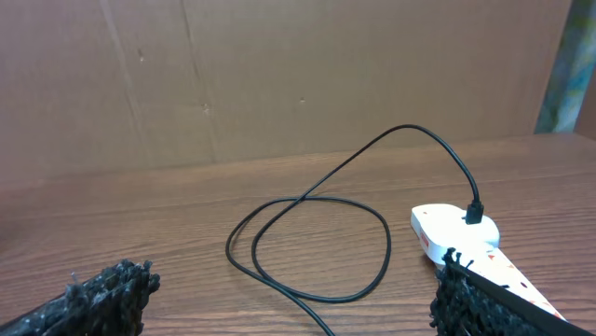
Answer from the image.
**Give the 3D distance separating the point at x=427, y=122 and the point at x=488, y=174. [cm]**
Estimated: 16.2 centimetres.

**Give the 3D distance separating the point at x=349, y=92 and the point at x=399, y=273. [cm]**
Estimated: 36.8 centimetres.

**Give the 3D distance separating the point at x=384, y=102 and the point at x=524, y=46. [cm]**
Estimated: 26.8 centimetres.

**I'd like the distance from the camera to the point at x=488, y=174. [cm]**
I'd estimate 49.8 centimetres.

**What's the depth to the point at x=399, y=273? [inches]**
About 12.8 inches from the camera.

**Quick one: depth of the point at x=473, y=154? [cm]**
56.7 centimetres from the camera.

